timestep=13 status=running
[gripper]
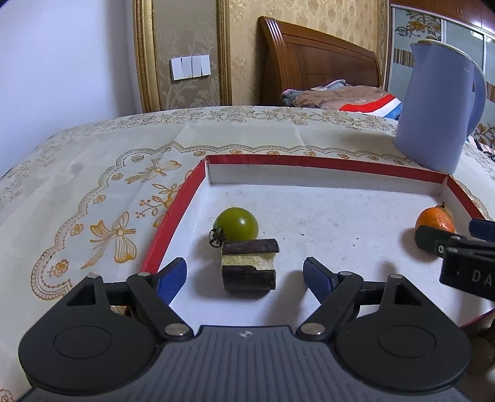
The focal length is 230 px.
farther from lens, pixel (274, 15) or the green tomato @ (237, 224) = pixel (274, 15)
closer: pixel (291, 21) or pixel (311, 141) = pixel (311, 141)
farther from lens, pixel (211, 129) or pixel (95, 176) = pixel (211, 129)
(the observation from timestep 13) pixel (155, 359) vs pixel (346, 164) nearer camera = pixel (155, 359)
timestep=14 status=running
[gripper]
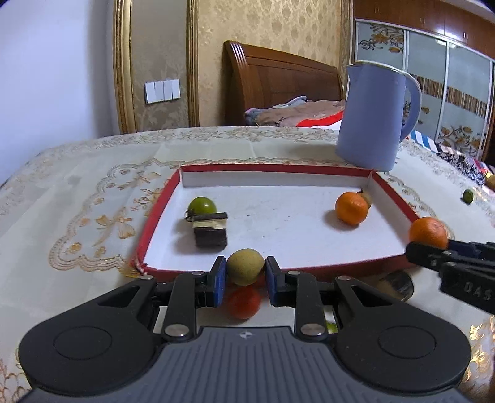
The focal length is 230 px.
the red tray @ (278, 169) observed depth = 34.5 cm
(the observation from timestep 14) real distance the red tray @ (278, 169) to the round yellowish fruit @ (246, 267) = 23.2 cm
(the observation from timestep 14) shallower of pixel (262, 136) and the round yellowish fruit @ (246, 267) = the round yellowish fruit @ (246, 267)
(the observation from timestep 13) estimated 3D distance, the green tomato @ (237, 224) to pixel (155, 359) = 12.2 cm
